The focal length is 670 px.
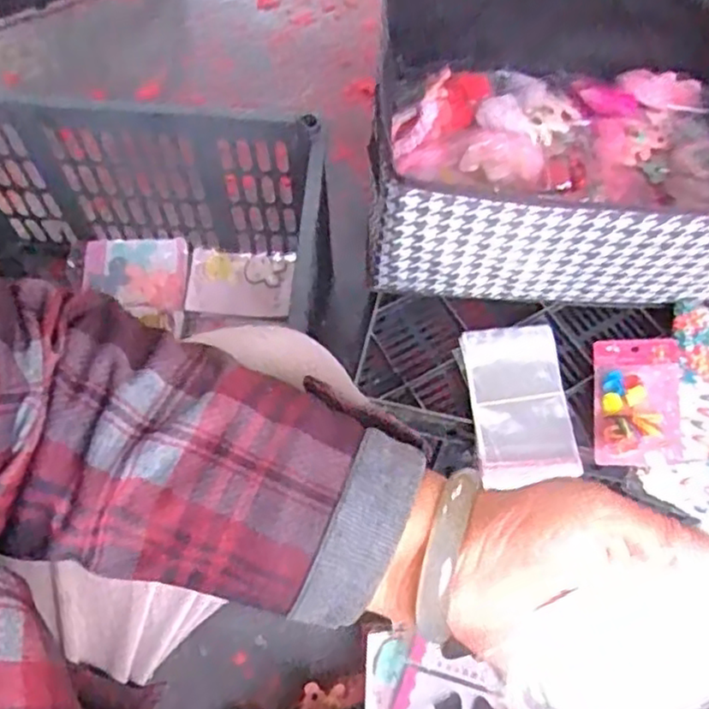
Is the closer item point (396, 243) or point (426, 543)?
point (426, 543)

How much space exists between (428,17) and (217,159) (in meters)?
0.28

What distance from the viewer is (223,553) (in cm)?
27.5

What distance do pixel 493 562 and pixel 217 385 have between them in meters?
0.14

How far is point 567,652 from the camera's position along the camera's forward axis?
10.46 inches

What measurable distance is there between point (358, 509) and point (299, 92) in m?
1.02

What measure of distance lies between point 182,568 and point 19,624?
0.07m

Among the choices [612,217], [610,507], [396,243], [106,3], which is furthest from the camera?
[106,3]

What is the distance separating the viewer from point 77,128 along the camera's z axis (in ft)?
2.60

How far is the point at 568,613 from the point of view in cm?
26.6

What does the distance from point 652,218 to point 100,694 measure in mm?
532

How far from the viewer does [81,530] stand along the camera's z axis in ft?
0.90

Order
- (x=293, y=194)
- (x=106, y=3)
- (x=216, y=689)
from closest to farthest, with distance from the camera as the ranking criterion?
(x=216, y=689)
(x=293, y=194)
(x=106, y=3)

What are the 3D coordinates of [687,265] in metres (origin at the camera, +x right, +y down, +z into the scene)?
(0.311, -0.083, 0.628)

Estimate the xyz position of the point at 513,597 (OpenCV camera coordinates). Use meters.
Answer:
(0.064, 0.098, 0.264)

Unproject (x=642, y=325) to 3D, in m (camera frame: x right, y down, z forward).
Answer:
(0.316, -0.030, 0.733)

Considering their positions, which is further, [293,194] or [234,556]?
[293,194]

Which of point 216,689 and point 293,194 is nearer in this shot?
point 216,689

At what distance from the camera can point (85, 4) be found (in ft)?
4.13

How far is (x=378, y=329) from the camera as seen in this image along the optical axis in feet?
2.92

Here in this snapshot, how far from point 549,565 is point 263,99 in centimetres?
105.3

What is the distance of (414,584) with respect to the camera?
10.87 inches

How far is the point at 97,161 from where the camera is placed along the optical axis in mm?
820
